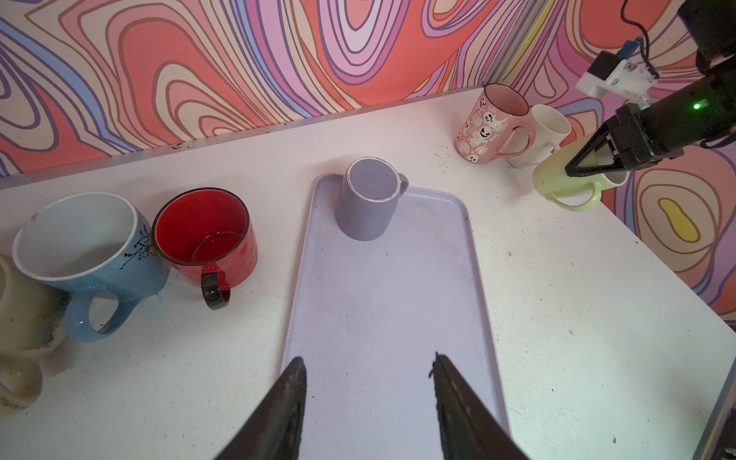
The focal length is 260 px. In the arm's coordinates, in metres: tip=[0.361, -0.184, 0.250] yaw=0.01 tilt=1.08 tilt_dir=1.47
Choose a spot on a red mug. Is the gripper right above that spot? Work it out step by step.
Red mug: at (203, 227)
Where the gripper would land: (324, 402)
Error right in the image ≈ -0.168 m
Error up in the image ≈ 0.170 m
Image right, in the arm's axes = (cos(yaw), sin(yaw)) = (cos(0.01), sin(0.01)) = (1.000, 0.010)
Image up, in the arm's axes = (-sin(yaw), cos(yaw)) = (-0.010, 1.000)
Move = error right · image right + error up · image up = -0.168 · (1.000, 0.010) + 0.170 · (-0.010, 1.000) = (-0.170, 0.168) m
New position = tip + move = (0.361, -0.184) + (-0.170, 0.168) = (0.191, -0.016) m
Distance to move = √((-0.170)² + 0.168²) = 0.239 m
Lined up (within 0.02 m)? 0.239 ≥ 0.02, so no
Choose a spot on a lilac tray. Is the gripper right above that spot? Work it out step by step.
Lilac tray: at (389, 301)
Where the gripper would land: (324, 402)
Error right in the image ≈ 0.079 m
Error up in the image ≈ 0.110 m
Image right, in the arm's axes = (cos(yaw), sin(yaw)) = (cos(0.01), sin(0.01)) = (1.000, 0.010)
Image up, in the arm's axes = (-sin(yaw), cos(yaw)) = (-0.010, 1.000)
Move = error right · image right + error up · image up = 0.079 · (1.000, 0.010) + 0.110 · (-0.010, 1.000) = (0.078, 0.111) m
New position = tip + move = (0.361, -0.184) + (0.078, 0.111) = (0.439, -0.073) m
Distance to move = √(0.078² + 0.111²) = 0.136 m
Lined up (within 0.02 m)? 0.136 ≥ 0.02, so no
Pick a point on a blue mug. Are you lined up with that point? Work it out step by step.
Blue mug: at (82, 246)
Where the gripper would land: (324, 402)
Error right in the image ≈ -0.257 m
Error up in the image ≈ 0.121 m
Image right, in the arm's axes = (cos(yaw), sin(yaw)) = (cos(0.01), sin(0.01)) = (1.000, 0.010)
Image up, in the arm's axes = (-sin(yaw), cos(yaw)) = (-0.010, 1.000)
Move = error right · image right + error up · image up = -0.257 · (1.000, 0.010) + 0.121 · (-0.010, 1.000) = (-0.258, 0.118) m
New position = tip + move = (0.361, -0.184) + (-0.258, 0.118) = (0.103, -0.066) m
Distance to move = √((-0.258)² + 0.118²) = 0.284 m
Lined up (within 0.02 m)? 0.284 ≥ 0.02, so no
